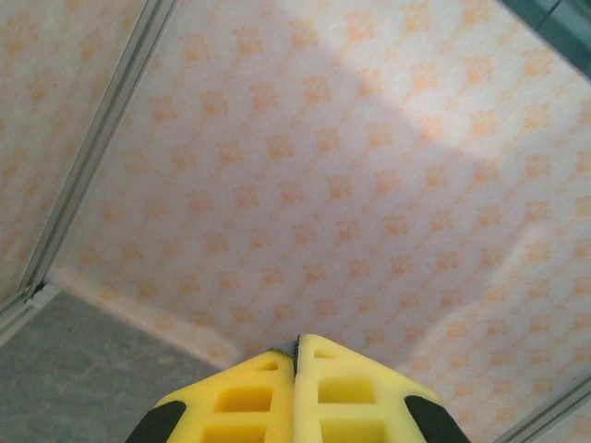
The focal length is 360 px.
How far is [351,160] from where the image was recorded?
27.23 inches

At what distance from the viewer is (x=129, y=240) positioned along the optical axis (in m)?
0.768

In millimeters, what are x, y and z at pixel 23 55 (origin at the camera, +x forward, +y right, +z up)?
(399, -296, 185)

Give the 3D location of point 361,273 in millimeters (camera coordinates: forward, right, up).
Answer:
(783, 152, -110)

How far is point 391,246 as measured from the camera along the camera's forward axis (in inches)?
29.81

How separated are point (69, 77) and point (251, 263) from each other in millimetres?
461

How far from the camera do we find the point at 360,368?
0.243 ft

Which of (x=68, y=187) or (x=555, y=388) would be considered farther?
(x=555, y=388)

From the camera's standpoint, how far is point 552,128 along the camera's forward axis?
65.7 centimetres

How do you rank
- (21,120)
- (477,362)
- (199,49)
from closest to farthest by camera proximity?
(21,120)
(199,49)
(477,362)

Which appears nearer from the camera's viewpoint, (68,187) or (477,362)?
(68,187)

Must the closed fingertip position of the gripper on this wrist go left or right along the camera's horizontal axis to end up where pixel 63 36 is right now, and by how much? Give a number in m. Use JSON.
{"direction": "left", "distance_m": 0.280}

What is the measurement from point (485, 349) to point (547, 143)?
482 mm

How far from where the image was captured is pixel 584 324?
0.815 m

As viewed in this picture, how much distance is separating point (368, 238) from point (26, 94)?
60.7 centimetres

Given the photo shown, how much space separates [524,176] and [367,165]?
0.991 feet

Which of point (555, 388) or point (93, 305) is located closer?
point (93, 305)

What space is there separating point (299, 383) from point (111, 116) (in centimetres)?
69.5

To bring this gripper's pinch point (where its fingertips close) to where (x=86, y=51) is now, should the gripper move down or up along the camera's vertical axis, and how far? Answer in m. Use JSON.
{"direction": "up", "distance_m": 0.272}

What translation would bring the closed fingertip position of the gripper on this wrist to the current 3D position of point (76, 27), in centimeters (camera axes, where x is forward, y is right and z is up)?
(35.7, -27.0, 27.9)

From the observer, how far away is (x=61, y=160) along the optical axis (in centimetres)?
61.9

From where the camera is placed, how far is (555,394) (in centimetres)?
89.2

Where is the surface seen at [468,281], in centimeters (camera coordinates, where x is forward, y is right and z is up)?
(78.3, 38.5, -12.9)

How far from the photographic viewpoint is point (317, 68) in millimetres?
632

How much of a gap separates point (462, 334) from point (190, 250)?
0.645m

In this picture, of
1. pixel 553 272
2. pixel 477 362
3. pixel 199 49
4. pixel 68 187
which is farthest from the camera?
pixel 477 362

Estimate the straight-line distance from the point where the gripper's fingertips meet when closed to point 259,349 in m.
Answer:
0.822
